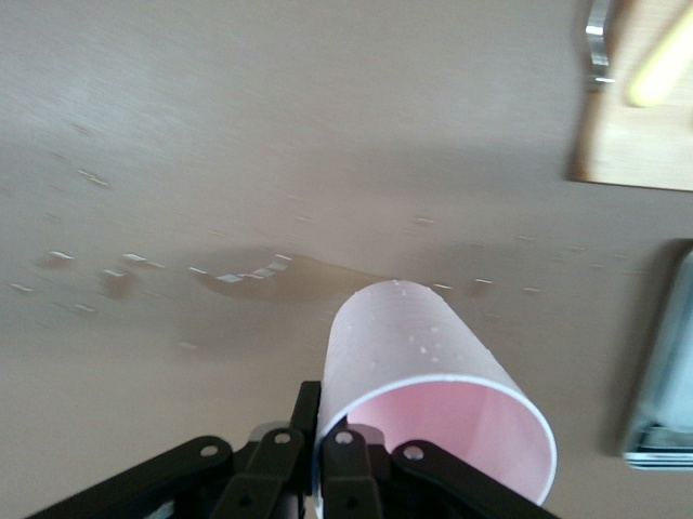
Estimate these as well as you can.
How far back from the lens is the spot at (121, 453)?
about 33.1 centimeters

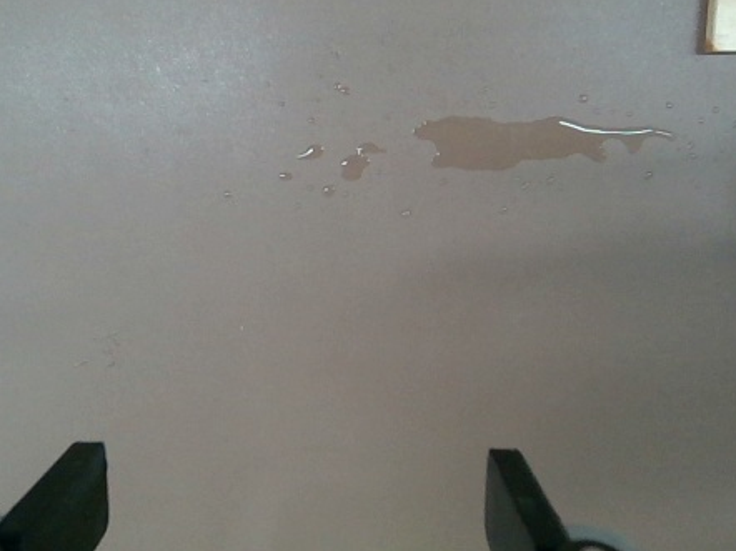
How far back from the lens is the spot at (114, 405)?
about 65.9 centimeters

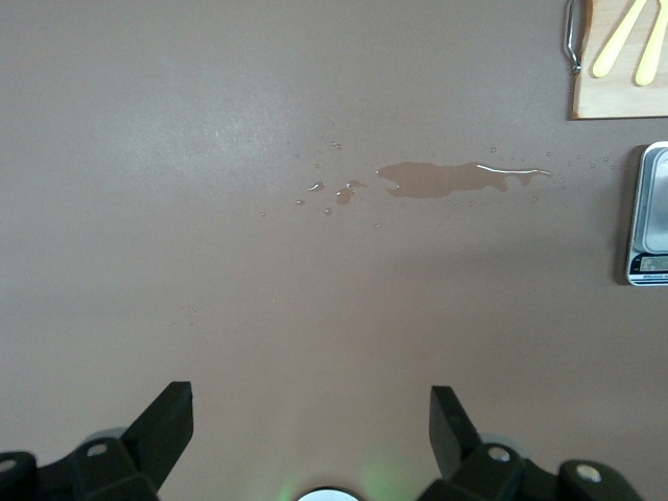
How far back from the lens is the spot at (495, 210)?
about 58.7 centimeters

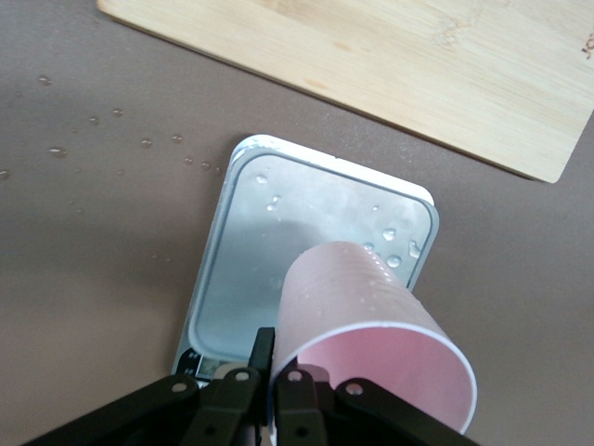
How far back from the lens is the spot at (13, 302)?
about 24.9 centimeters

